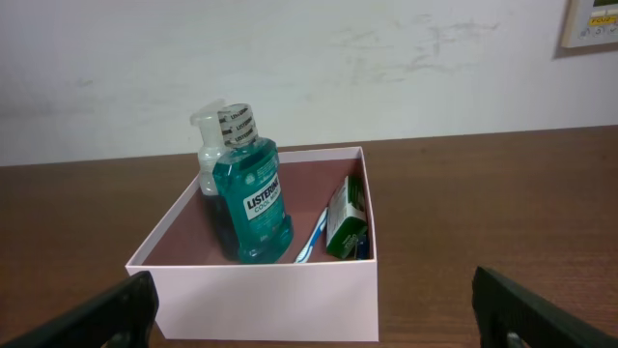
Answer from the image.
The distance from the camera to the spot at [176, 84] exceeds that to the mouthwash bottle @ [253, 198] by 31.3 centimeters.
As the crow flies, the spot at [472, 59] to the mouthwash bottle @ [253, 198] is 45.5 centimeters.
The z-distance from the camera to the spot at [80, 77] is 63.5 centimeters.
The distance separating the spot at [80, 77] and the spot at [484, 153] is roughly 78.4 centimeters.
